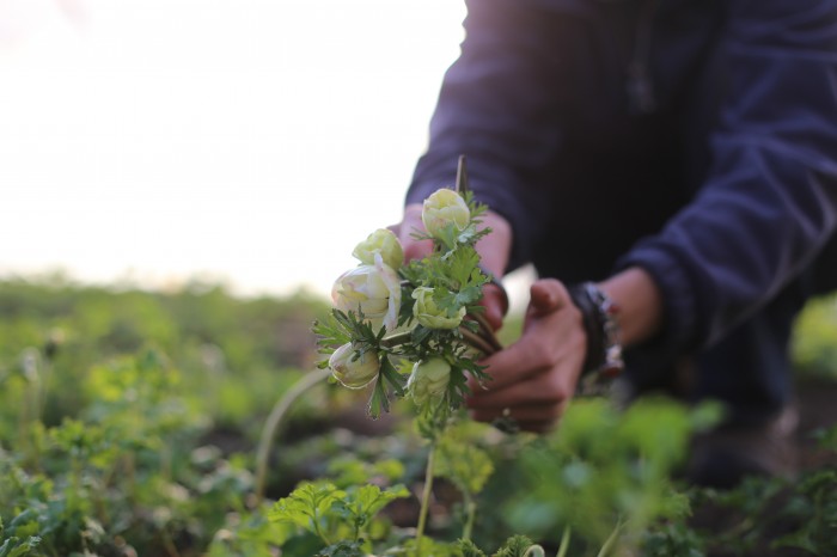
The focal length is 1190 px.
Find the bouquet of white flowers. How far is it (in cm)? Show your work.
Position in the image: (414, 313)
Edges: (376, 416), (462, 163)
Size in pixels = sqrt((462 - 376)**2 + (416 - 163)**2) = 267 px
True size ~ 18.4 cm
Depth = focal length * true size / size in pixels = 1190 * 18.4 / 267 = 82.0 cm
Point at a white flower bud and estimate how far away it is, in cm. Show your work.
Position in the image: (370, 293)
Edges: (340, 277), (398, 308)
Size in pixels = sqrt((398 - 340)**2 + (308 - 277)**2) = 66 px
True size ~ 4.5 cm
Depth = focal length * true size / size in pixels = 1190 * 4.5 / 66 = 81.1 cm
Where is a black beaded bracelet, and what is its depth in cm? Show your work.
Position in the image: (599, 330)
Edges: (587, 282), (610, 377)
Size in pixels = sqrt((610 - 587)**2 + (377 - 282)**2) = 98 px
True size ~ 8.7 cm
Depth = focal length * true size / size in pixels = 1190 * 8.7 / 98 = 105.6 cm
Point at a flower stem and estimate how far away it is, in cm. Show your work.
Position in the image: (278, 421)
Edges: (256, 499), (317, 369)
Size in pixels = sqrt((317 - 256)**2 + (499 - 369)**2) = 144 px
True size ~ 13.4 cm
Depth = focal length * true size / size in pixels = 1190 * 13.4 / 144 = 110.7 cm
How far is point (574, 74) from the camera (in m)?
1.524
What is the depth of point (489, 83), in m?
1.399
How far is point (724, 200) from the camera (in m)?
1.170
